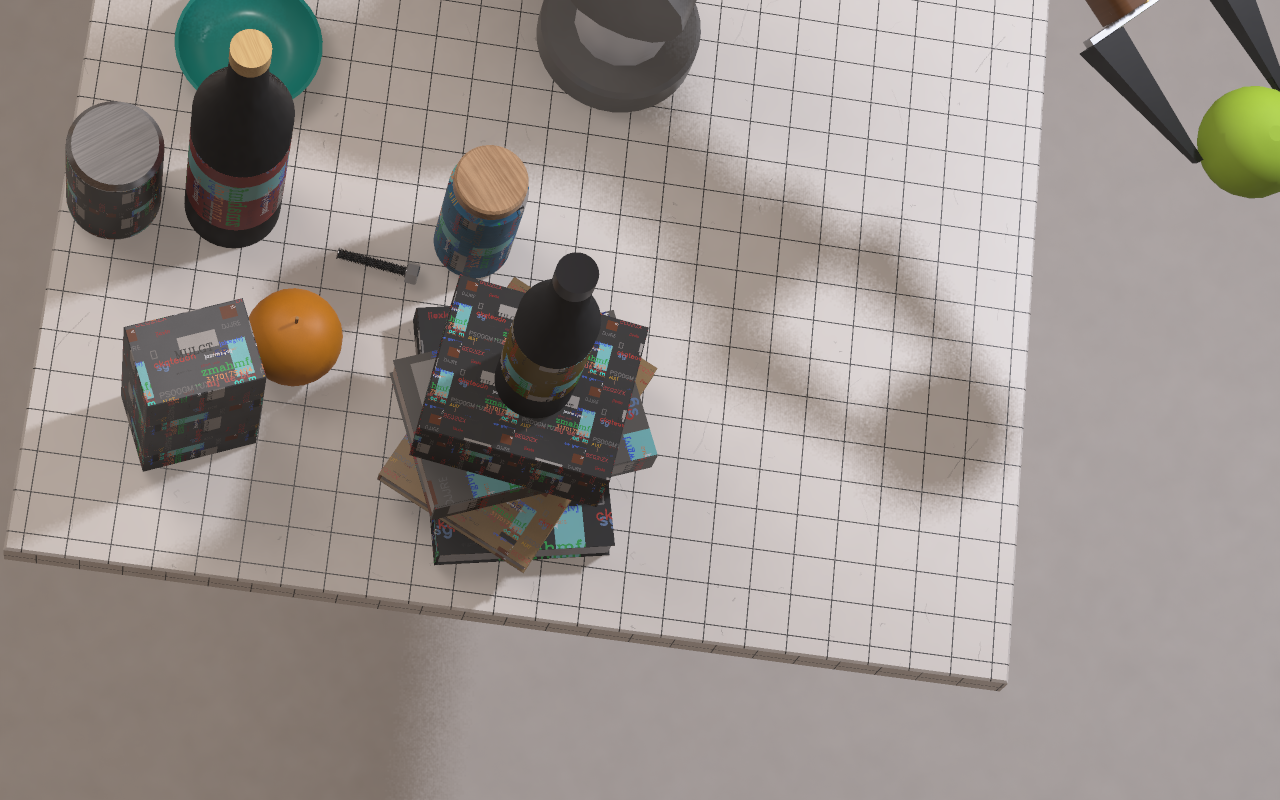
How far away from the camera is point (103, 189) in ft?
8.395

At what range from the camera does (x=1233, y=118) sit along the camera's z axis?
2.473m

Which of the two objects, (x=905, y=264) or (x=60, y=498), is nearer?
(x=60, y=498)

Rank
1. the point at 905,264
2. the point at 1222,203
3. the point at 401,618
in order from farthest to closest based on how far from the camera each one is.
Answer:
the point at 1222,203
the point at 401,618
the point at 905,264

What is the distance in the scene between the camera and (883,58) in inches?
110.80

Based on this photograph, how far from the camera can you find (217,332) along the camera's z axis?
2.480m

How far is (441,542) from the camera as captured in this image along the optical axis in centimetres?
259.6

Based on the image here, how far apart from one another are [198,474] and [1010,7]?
2.600ft

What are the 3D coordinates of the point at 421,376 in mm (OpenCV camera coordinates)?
(-166, -18, 2586)

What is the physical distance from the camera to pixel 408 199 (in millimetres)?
2709

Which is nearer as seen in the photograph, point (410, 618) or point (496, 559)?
point (496, 559)

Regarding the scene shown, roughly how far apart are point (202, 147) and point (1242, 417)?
157.1 centimetres

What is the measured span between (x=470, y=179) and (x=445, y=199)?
0.045m

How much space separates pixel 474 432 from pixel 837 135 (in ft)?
1.529

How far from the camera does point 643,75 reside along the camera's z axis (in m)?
2.737

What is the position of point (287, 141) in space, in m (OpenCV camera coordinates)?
(-0.262, -0.192, 2.519)

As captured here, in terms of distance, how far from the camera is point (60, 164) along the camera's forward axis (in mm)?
3596
